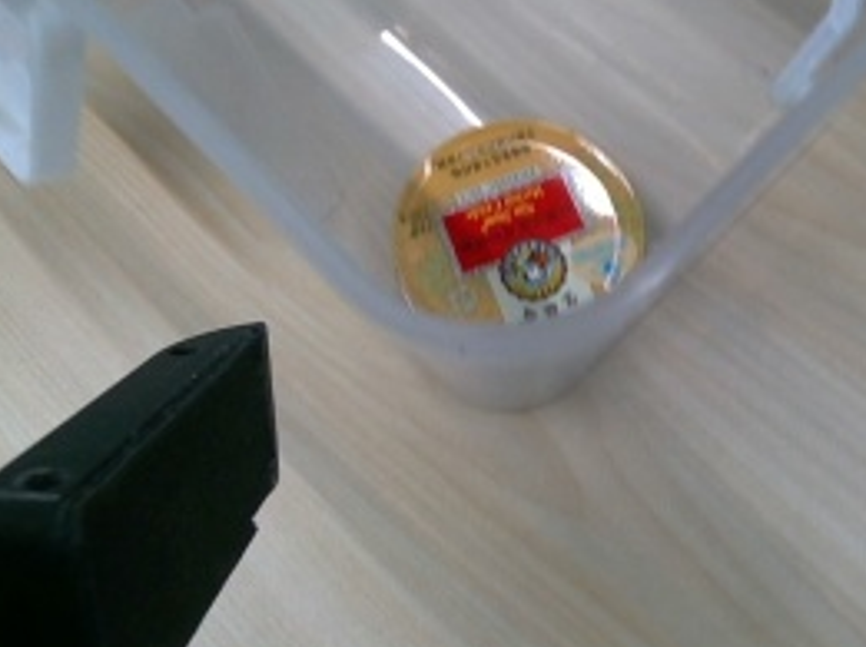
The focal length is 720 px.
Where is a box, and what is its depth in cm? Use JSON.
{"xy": [330, 31], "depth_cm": 24.9}
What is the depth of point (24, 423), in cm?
20.7
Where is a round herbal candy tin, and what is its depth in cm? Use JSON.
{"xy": [522, 227], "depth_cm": 20.1}
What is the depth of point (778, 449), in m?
0.21
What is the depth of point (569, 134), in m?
0.21
